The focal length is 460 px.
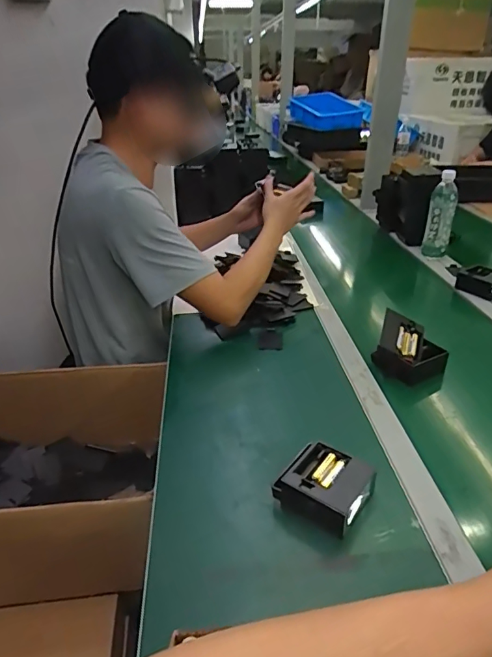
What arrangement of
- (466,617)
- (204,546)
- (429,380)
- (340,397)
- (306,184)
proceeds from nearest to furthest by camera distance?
(466,617), (204,546), (340,397), (429,380), (306,184)

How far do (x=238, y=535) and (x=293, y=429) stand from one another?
17.9 centimetres

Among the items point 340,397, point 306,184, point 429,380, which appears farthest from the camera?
point 306,184

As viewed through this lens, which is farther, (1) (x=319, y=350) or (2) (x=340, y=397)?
(1) (x=319, y=350)

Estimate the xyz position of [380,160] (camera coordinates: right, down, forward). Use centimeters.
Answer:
(50.8, -63.6, 173.8)

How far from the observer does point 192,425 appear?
0.657 m

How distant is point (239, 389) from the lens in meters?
0.742

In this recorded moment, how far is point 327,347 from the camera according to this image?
2.770 ft

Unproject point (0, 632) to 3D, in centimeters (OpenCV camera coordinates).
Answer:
(-33.5, 41.4, 62.7)

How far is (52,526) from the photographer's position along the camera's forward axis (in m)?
0.606

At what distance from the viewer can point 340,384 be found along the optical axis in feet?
2.401

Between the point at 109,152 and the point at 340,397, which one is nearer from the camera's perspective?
the point at 340,397

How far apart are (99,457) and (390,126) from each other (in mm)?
1450

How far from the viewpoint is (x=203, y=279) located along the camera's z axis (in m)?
0.830

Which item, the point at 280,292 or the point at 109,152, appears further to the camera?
the point at 280,292

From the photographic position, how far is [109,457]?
92.6 cm

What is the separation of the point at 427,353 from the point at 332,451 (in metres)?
0.335

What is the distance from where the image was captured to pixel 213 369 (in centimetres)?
80.3

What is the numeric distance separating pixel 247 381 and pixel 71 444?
42.4 centimetres

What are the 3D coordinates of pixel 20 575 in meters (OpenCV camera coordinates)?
(-0.308, 0.337, 0.629)

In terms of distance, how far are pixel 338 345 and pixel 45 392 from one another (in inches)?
22.49

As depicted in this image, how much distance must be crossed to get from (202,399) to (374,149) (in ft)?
4.547

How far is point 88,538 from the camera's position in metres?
0.618
